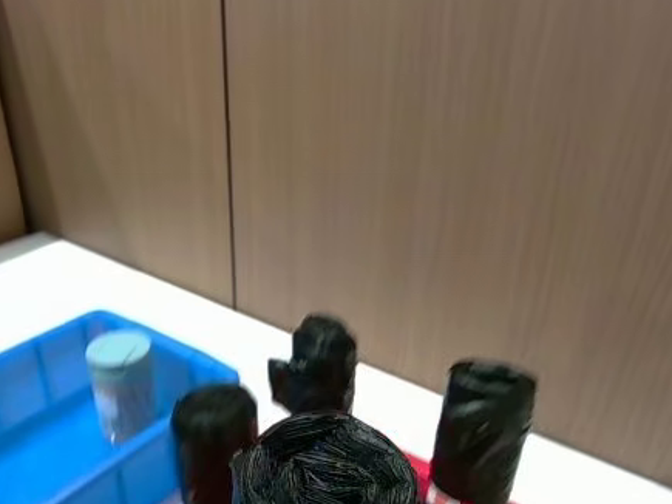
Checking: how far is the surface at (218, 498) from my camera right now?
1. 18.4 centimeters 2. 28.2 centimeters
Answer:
2
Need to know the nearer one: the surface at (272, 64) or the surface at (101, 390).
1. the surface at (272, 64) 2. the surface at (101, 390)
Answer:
2
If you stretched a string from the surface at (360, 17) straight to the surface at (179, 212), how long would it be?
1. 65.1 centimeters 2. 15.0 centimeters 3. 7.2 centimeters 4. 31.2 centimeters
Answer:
4
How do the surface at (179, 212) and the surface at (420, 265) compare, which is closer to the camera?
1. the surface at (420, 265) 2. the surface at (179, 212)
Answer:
1
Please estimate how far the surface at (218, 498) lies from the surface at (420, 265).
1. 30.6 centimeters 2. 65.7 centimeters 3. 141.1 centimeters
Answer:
1
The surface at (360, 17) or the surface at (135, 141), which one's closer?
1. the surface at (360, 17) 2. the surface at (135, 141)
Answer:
1
